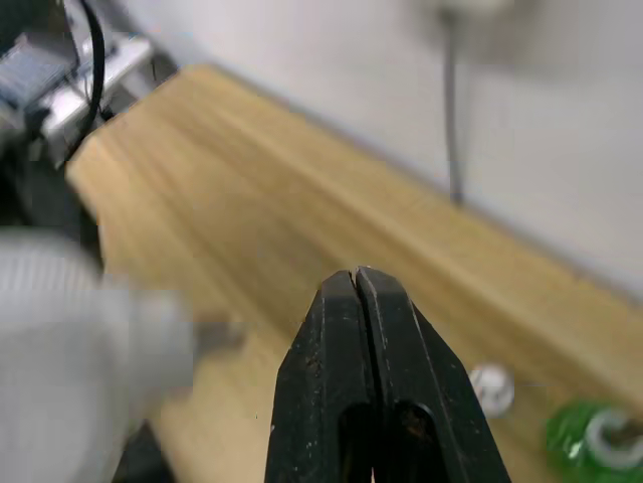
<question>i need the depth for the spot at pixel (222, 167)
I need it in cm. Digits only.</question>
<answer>42.2</answer>
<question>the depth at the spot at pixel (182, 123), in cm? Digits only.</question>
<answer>49.7</answer>
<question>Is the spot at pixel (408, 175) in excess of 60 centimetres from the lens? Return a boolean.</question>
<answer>false</answer>
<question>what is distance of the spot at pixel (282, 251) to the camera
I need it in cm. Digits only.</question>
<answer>34.4</answer>
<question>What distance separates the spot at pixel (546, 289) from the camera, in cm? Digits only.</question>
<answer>26.7</answer>
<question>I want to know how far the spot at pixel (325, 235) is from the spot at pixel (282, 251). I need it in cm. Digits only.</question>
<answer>3.9</answer>
